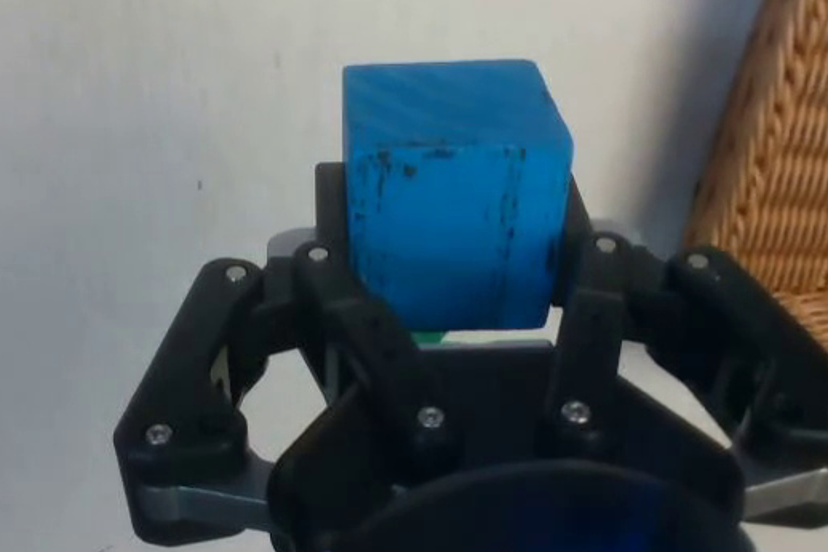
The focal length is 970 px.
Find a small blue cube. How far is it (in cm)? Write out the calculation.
Location: (453, 189)
Edges: (348, 203), (568, 196)
Span in the image = √((568 - 348)² + (203 - 196)²) = 220 px
Actual span ≈ 4.1 cm
Distance = focal length · actual span / span in the image = 970 · 4.1 / 220 = 18.1 cm
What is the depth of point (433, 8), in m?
0.431
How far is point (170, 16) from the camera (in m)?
0.417
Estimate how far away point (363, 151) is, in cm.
17.7
